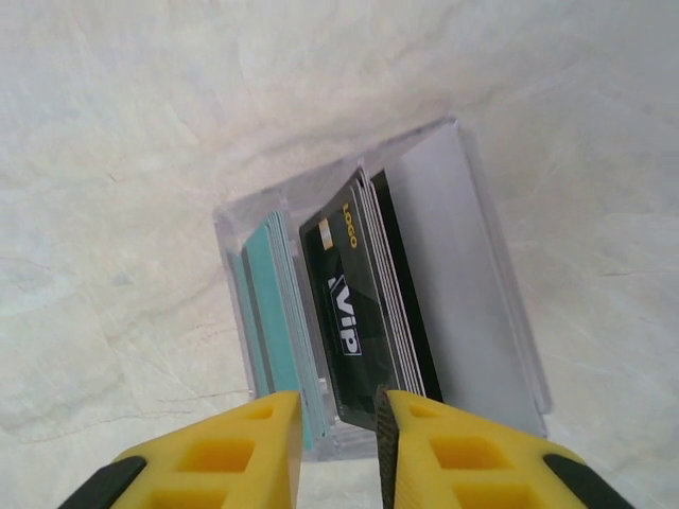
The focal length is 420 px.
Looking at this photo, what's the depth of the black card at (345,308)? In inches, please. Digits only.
6.0
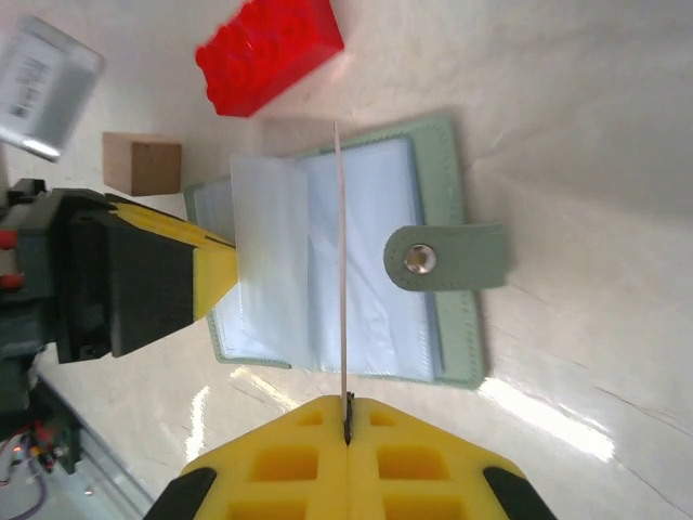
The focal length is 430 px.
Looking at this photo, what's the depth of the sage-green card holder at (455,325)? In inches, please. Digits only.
6.5
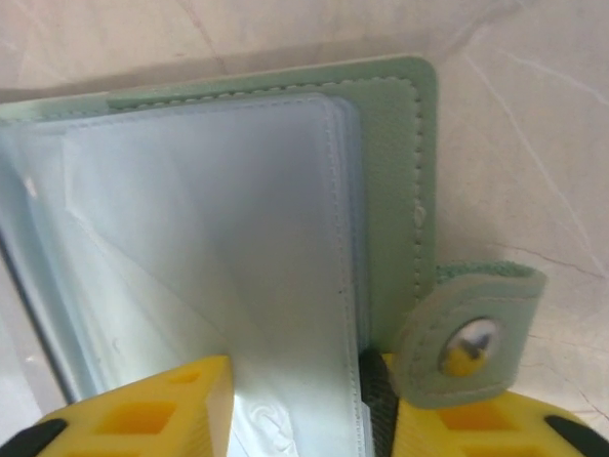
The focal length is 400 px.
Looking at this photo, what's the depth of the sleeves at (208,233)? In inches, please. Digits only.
3.2
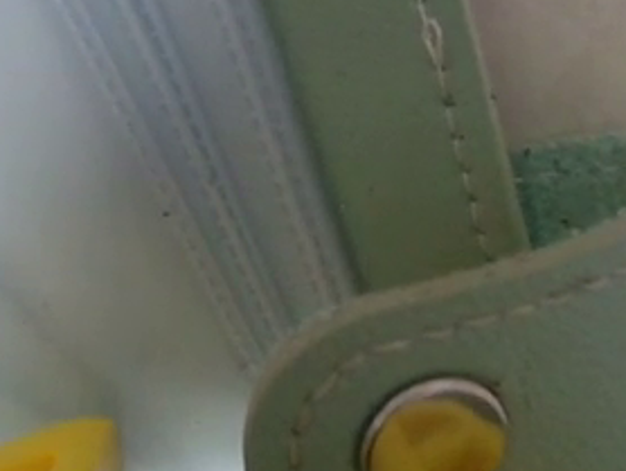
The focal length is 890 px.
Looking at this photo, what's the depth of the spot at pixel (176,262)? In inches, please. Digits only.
3.4
